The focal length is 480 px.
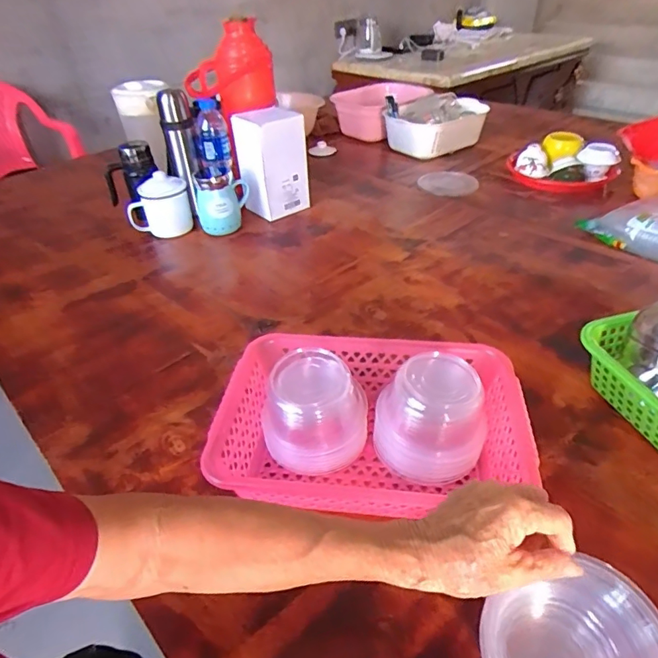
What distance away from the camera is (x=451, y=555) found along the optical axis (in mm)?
311

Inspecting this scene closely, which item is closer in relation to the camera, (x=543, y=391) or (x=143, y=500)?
(x=143, y=500)

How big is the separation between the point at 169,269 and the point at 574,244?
0.77 meters

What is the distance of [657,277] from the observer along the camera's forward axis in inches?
31.50

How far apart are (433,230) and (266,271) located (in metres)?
0.35

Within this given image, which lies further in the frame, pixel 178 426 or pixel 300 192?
pixel 300 192

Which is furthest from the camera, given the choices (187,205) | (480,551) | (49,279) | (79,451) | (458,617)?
(187,205)

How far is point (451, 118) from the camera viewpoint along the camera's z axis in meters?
1.34

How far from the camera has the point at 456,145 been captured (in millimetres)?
1372

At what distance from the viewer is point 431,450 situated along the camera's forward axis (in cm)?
48.2

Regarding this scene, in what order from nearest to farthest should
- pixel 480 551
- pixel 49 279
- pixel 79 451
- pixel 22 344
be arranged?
pixel 480 551 → pixel 79 451 → pixel 22 344 → pixel 49 279

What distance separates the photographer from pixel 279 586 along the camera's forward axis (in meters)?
0.34

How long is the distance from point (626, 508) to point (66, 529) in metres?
0.49

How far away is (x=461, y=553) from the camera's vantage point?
30.9 cm

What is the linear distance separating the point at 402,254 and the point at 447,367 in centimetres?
43.3

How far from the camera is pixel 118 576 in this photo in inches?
12.25

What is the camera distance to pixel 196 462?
21.41 inches

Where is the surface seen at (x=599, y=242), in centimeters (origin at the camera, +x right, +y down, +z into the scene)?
(51.8, -16.6, 91.8)

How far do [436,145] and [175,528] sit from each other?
125.1cm

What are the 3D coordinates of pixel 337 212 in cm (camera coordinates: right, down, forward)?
(1.8, -26.0, 106.5)

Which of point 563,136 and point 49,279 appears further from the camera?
point 563,136

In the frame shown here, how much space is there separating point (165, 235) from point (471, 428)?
31.63 inches

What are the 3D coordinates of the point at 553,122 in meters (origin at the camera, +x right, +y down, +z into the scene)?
(0.730, -0.672, 1.556)
